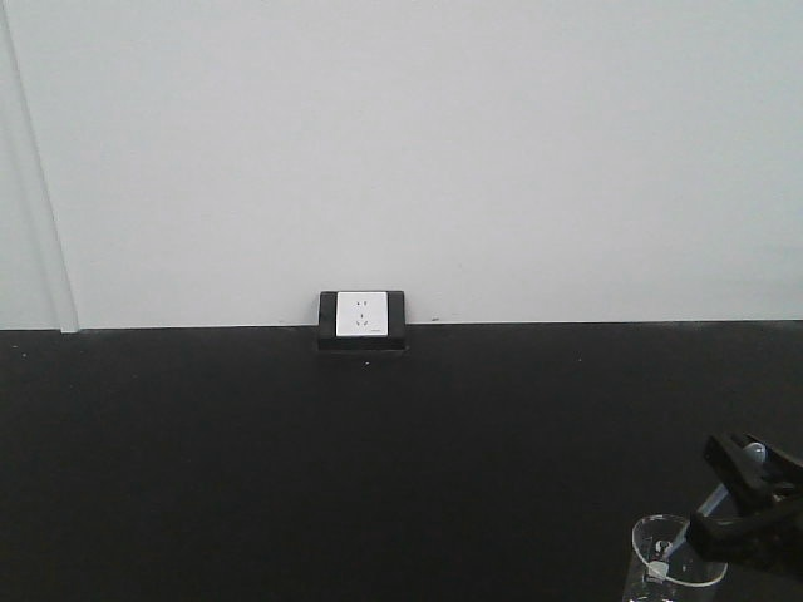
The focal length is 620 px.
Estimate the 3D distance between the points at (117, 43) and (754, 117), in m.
0.984
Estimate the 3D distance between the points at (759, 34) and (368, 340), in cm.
75.4
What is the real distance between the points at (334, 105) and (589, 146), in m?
0.414
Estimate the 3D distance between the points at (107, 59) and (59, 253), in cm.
33.0
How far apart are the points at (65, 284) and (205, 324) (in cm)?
23.8
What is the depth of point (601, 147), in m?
1.001
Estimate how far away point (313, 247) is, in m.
1.046
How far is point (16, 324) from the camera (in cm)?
108.3
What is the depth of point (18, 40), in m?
0.891
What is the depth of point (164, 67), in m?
0.925
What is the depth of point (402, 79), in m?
0.939
